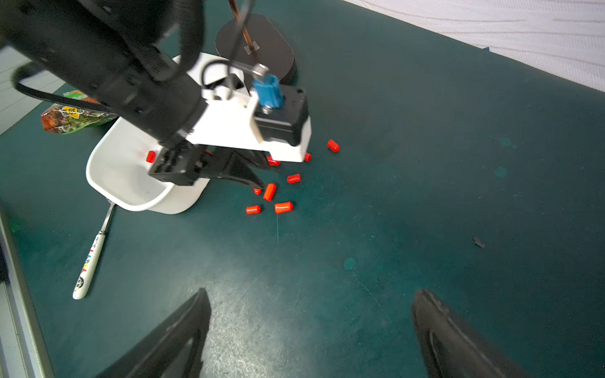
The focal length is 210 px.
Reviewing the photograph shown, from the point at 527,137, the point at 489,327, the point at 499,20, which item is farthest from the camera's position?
the point at 499,20

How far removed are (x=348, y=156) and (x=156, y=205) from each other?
0.898ft

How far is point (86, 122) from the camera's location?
1.269ft

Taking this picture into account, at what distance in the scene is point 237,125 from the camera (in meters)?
0.16

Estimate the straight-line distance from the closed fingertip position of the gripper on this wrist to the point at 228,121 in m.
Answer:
0.13

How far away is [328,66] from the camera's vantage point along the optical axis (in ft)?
1.31

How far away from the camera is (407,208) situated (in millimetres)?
279

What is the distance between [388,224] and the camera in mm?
274

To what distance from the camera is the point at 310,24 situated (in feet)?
1.51

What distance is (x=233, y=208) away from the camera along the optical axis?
0.32 metres

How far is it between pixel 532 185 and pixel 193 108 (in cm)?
38.9

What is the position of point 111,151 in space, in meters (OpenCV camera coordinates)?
(-0.310, -0.049, 0.336)

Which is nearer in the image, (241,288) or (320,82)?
(241,288)

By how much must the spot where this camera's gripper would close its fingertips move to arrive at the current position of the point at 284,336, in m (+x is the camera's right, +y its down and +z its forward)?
(-0.026, 0.112, 0.149)

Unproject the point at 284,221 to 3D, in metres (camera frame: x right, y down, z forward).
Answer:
(-0.031, 0.047, 0.298)

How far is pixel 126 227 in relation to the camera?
1.101 feet

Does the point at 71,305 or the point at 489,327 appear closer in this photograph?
the point at 489,327

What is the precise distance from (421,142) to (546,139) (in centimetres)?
15.6

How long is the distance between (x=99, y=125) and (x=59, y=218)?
7.26 inches

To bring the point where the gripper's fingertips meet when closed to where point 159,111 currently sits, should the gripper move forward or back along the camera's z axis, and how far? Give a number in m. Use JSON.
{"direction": "forward", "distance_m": 0.062}

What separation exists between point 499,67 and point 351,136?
0.26m

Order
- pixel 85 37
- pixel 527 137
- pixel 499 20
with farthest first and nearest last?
pixel 499 20 → pixel 527 137 → pixel 85 37

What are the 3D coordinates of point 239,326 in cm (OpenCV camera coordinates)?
(-8.1, 15.9, 25.5)

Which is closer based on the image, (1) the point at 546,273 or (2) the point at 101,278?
(1) the point at 546,273

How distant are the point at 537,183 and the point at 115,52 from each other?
43.6 centimetres

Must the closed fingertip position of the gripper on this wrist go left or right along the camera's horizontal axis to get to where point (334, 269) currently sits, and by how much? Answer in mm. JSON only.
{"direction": "right", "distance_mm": 34}

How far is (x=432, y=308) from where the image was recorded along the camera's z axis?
82 millimetres
